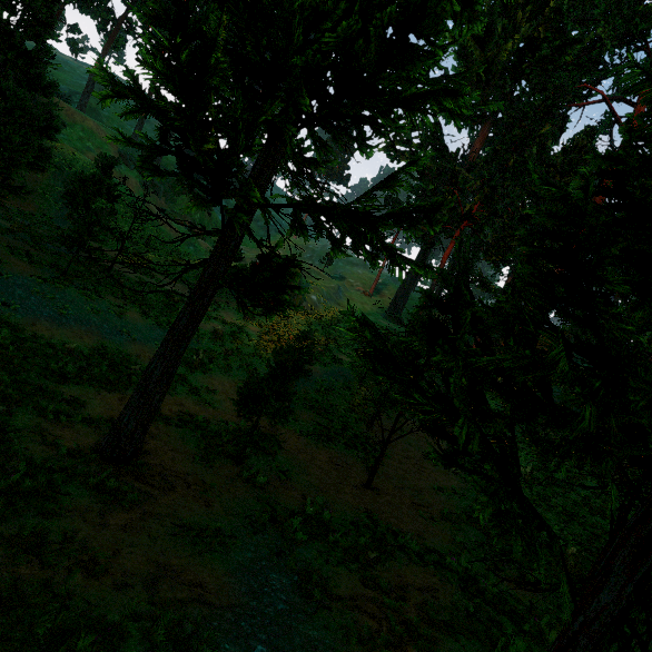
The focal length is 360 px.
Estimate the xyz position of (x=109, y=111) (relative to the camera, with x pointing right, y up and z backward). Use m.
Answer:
(-36.45, 36.10, -61.31)

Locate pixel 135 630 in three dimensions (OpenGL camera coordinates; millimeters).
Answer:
(-2152, -3442, -4021)

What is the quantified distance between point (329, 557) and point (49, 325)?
13.0m

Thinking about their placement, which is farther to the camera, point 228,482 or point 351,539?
point 228,482

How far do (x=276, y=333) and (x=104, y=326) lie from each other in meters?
12.1

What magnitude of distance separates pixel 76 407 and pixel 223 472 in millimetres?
4135

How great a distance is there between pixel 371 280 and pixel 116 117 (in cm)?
5165

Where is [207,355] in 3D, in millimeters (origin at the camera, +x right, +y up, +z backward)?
(-5924, -1493, -17962)

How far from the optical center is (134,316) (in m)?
17.2

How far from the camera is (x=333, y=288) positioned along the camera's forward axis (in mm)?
43085

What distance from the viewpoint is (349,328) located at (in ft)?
10.9

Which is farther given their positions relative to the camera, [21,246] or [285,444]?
[21,246]

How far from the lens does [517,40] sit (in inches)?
1459

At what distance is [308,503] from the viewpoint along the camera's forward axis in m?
8.91

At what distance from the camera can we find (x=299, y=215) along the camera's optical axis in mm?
8141

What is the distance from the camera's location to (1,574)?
4.11 m

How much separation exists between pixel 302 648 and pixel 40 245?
21.5 m

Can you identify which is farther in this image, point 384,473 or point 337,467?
point 384,473

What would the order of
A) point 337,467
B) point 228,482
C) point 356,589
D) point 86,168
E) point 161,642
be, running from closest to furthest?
1. point 161,642
2. point 356,589
3. point 228,482
4. point 337,467
5. point 86,168

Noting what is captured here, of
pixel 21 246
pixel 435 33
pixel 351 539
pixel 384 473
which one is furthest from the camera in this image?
pixel 21 246

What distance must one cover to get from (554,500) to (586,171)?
1646cm

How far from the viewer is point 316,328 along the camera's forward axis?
3008cm

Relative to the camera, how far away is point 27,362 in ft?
34.9
